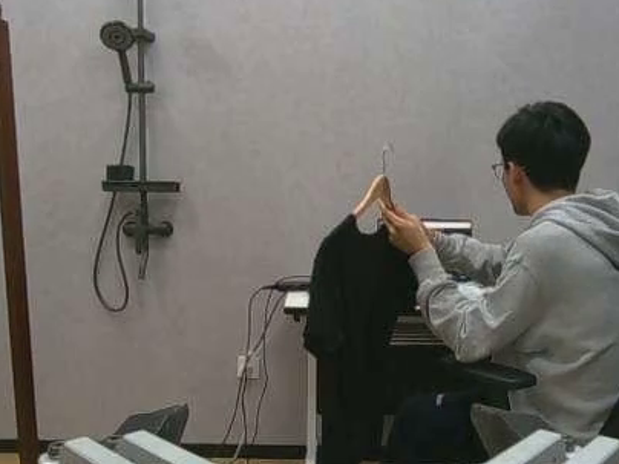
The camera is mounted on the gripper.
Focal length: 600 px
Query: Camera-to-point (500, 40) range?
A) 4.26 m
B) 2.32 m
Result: B
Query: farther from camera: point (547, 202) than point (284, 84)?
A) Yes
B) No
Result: B
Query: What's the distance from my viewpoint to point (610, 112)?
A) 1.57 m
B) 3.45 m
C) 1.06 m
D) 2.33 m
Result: D
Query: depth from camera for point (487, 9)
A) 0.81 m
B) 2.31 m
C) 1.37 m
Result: B
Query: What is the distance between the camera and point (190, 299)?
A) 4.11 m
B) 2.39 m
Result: B
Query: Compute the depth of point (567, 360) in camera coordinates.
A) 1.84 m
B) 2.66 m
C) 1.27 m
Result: C
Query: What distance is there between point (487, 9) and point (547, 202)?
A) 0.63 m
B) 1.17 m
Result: B
